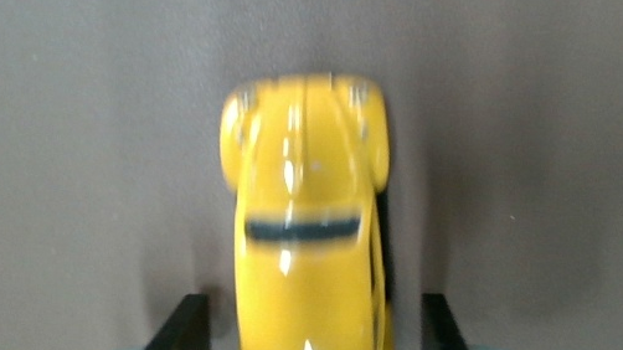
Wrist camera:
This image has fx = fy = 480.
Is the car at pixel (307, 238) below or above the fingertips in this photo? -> Above.
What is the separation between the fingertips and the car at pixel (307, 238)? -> Roughly 53mm.
